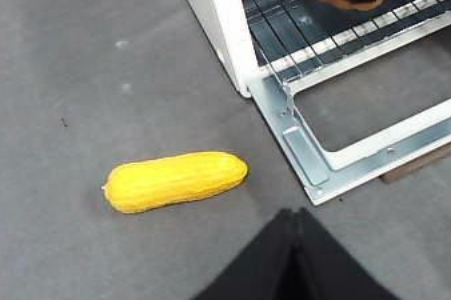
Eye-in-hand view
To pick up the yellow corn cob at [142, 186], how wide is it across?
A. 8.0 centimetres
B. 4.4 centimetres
B
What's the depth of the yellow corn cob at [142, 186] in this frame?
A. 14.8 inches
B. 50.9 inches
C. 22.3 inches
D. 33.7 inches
C
